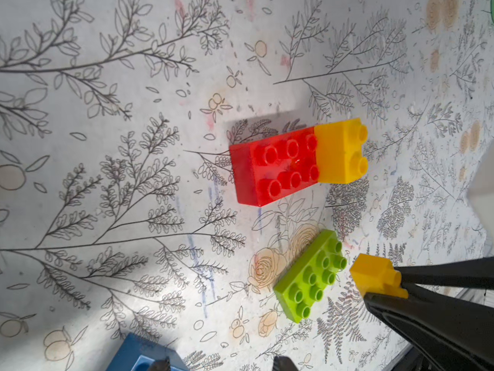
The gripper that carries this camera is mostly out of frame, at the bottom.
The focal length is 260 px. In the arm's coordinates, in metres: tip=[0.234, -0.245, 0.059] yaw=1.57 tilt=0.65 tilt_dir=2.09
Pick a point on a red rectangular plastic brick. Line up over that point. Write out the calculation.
Red rectangular plastic brick: at (273, 165)
Going straight down, the gripper lands at: (165, 311)
Gap right in the image ≈ 0.055 m
Gap up in the image ≈ 0.071 m
Image right, in the arm's axes = (cos(yaw), sin(yaw)) = (cos(1.57), sin(1.57)) = (0.001, 1.000)
Image up, in the arm's axes = (-sin(yaw), cos(yaw)) = (-1.000, 0.001)
Move = gap right × image right + gap up × image up = 0.055 × (0.001, 1.000) + 0.071 × (-1.000, 0.001) = (-0.071, 0.055) m
Target = tip + move = (0.234, -0.245) + (-0.071, 0.055) = (0.163, -0.190) m
Distance to move = √((-0.071)² + 0.055²) = 0.090 m
Lined up before moving (within 0.02 m)? 0.090 ≥ 0.02, so no
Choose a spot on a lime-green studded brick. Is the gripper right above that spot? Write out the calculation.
Lime-green studded brick: at (311, 274)
Going straight down, the gripper lands at: (165, 311)
Gap right in the image ≈ 0.099 m
Gap up in the image ≈ 0.003 m
Image right, in the arm's axes = (cos(yaw), sin(yaw)) = (cos(1.57), sin(1.57)) = (0.001, 1.000)
Image up, in the arm's axes = (-sin(yaw), cos(yaw)) = (-1.000, 0.001)
Move = gap right × image right + gap up × image up = 0.099 × (0.001, 1.000) + 0.003 × (-1.000, 0.001) = (-0.003, 0.099) m
Target = tip + move = (0.234, -0.245) + (-0.003, 0.099) = (0.231, -0.146) m
Distance to move = √((-0.003)² + 0.099²) = 0.099 m
Lined up (within 0.02 m)? 0.099 ≥ 0.02, so no
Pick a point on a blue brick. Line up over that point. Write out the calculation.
Blue brick: at (138, 352)
Going straight down, the gripper lands at: (165, 311)
Gap right in the image ≈ -0.020 m
Gap up in the image ≈ -0.007 m
Image right, in the arm's axes = (cos(yaw), sin(yaw)) = (cos(1.57), sin(1.57)) = (0.001, 1.000)
Image up, in the arm's axes = (-sin(yaw), cos(yaw)) = (-1.000, 0.001)
Move = gap right × image right + gap up × image up = -0.020 × (0.001, 1.000) + (-0.007) × (-1.000, 0.001) = (0.007, -0.020) m
Target = tip + move = (0.234, -0.245) + (0.007, -0.020) = (0.241, -0.265) m
Distance to move = √(0.007² + (-0.020)²) = 0.021 m
Lined up before moving (within 0.02 m)? 0.021 ≥ 0.02, so no
